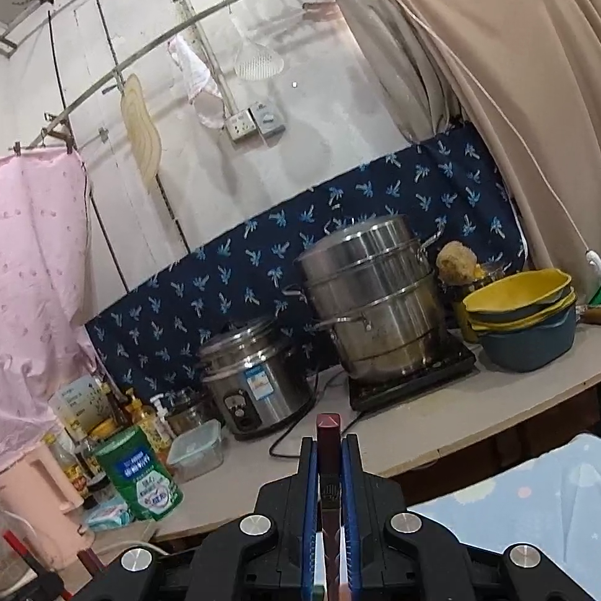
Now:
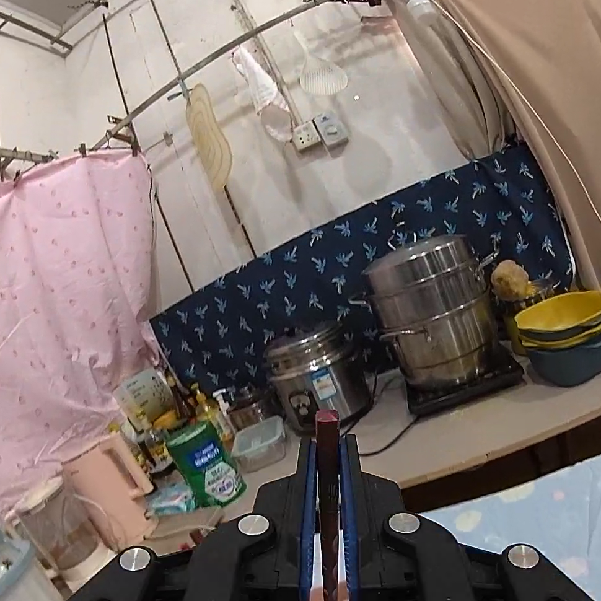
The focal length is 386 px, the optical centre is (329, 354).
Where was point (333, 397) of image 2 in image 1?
[271, 396]
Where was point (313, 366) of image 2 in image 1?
[248, 363]
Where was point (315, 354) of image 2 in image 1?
[249, 350]
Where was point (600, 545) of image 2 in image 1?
[578, 547]
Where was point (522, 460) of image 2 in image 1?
[480, 454]
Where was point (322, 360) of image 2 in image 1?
[256, 356]
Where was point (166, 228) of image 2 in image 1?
[101, 227]
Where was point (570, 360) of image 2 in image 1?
[526, 343]
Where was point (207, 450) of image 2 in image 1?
[136, 458]
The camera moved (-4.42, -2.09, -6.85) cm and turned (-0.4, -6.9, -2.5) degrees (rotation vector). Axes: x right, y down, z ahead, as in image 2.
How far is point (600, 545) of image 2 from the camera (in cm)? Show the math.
Match in image 1: (578, 547)
Lens distortion: too large to triangulate
Depth by eye ~ 34.6 cm
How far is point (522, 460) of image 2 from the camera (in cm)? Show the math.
Match in image 1: (480, 454)
Lens distortion: too large to triangulate
Depth by eye ~ 74.2 cm
